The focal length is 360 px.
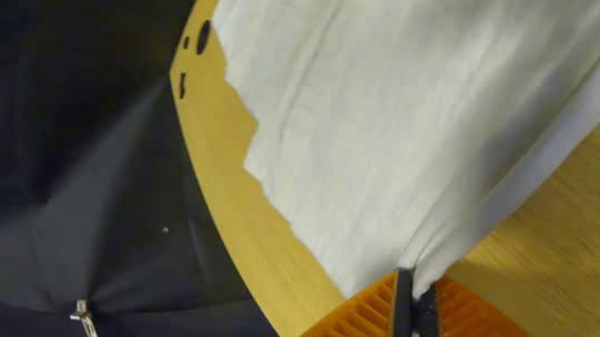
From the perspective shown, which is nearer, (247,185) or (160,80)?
(247,185)

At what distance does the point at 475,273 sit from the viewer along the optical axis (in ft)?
0.48

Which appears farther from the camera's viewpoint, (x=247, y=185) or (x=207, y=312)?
(x=207, y=312)

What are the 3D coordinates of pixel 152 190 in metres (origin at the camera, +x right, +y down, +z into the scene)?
(-0.295, 0.056, 0.661)

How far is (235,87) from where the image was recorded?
35.8 cm

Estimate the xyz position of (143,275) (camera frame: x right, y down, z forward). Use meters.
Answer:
(-0.323, 0.240, 0.627)

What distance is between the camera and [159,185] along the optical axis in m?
0.67

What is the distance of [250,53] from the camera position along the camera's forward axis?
334 mm

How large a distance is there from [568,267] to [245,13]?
0.38 meters

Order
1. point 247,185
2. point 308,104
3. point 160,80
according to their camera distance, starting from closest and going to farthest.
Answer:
point 308,104
point 247,185
point 160,80

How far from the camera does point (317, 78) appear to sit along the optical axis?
238 mm

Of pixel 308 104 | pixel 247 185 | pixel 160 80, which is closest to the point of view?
pixel 308 104

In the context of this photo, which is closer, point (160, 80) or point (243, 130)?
point (243, 130)

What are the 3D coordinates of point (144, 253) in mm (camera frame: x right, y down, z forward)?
(-318, 193, 641)

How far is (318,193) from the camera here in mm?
242

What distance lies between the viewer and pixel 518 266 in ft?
0.42

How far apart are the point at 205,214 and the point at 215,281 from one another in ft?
0.51

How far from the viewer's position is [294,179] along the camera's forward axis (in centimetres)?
26.6

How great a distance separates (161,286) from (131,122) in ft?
1.14

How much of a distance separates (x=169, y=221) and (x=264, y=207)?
0.45 meters

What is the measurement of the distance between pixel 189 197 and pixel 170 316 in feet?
0.90

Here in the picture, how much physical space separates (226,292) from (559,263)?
67.5cm

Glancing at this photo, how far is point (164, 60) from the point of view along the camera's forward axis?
605 mm
